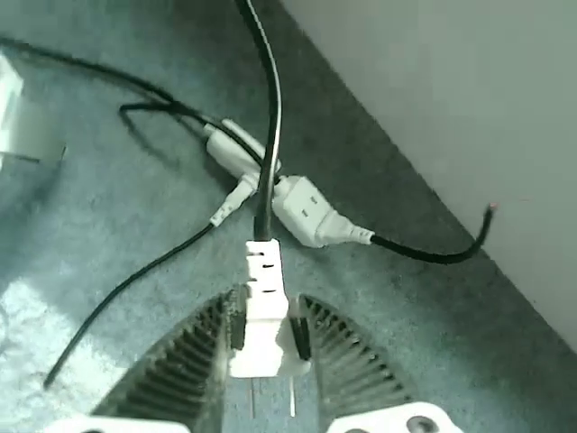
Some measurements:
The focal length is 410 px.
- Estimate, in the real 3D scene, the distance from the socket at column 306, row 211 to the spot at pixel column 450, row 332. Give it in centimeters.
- 17.3cm or so.
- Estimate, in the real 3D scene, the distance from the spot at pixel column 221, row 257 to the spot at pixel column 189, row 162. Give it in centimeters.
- 6.9cm or so.
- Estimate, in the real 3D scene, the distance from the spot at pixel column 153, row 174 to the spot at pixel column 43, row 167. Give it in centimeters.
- 6.2cm or so.
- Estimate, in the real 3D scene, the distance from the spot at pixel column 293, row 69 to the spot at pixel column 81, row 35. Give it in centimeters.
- 15.2cm or so.
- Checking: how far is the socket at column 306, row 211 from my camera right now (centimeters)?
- I'd say 28.1cm.
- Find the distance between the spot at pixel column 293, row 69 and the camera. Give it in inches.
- Maybe 13.0in.
